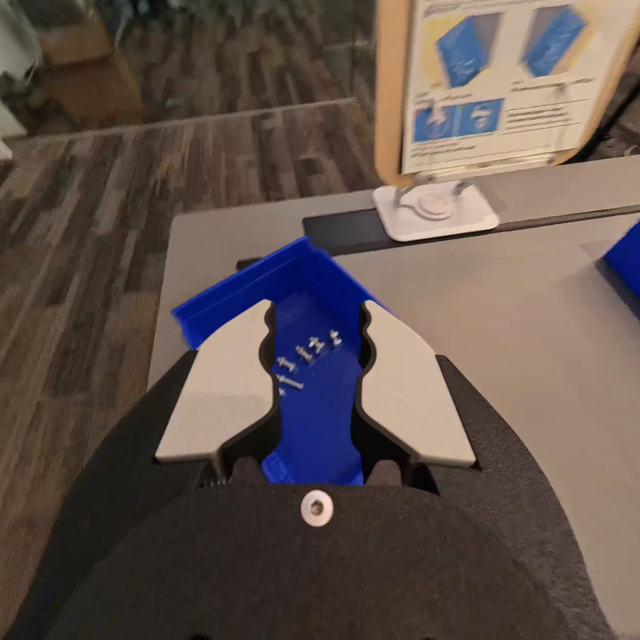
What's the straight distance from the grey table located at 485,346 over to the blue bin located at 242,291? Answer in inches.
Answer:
~14.7 in
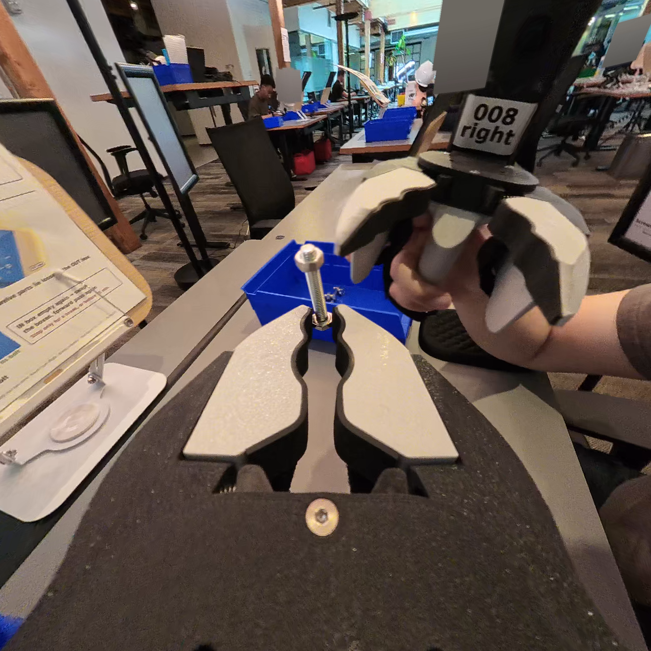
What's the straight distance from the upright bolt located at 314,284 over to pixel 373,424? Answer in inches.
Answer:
~2.4 in
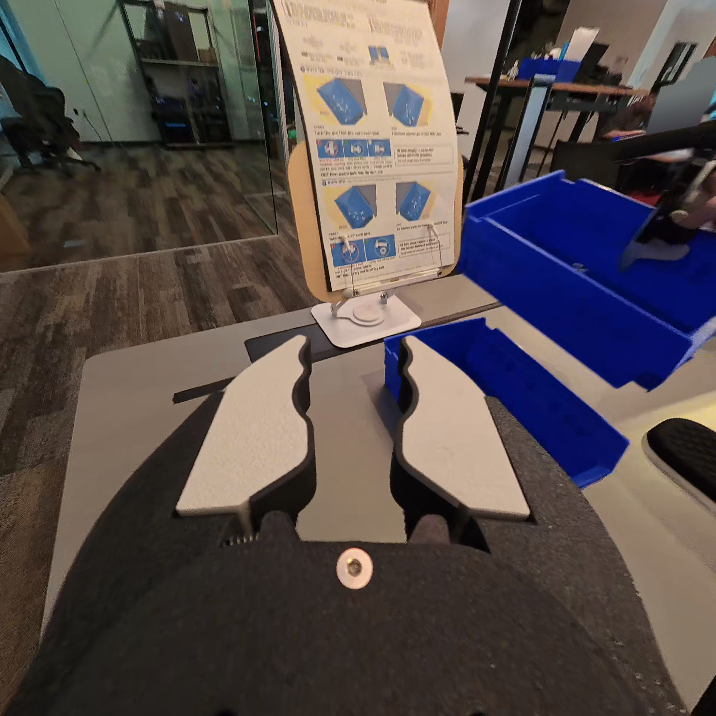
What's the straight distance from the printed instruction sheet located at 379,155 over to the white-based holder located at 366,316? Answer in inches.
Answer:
~12.2 in
